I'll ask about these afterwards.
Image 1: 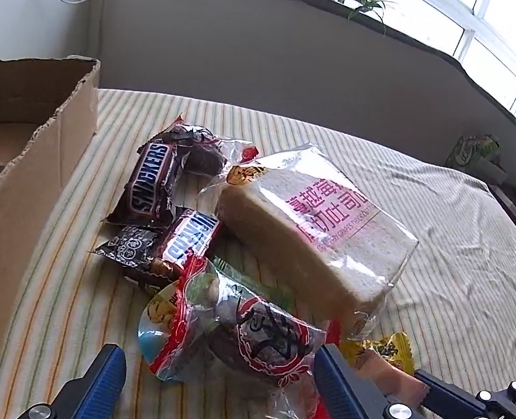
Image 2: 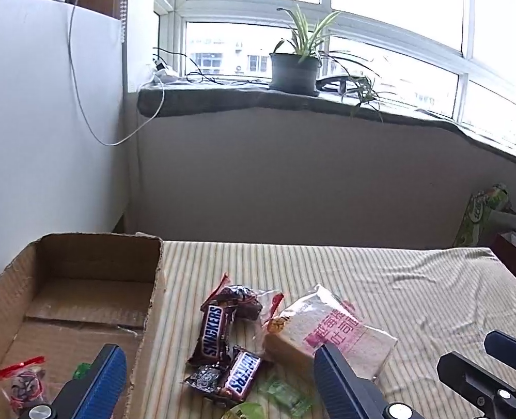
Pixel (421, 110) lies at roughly 56.2 in from the camera.
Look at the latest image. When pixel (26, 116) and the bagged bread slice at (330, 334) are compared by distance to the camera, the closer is the bagged bread slice at (330, 334).
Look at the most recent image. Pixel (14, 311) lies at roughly 9.7 in from the camera.
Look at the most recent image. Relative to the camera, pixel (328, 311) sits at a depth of 11.0 in.
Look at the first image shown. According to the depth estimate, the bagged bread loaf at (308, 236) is 6.3 in from the camera.
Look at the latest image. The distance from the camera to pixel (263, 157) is 32.2 in.
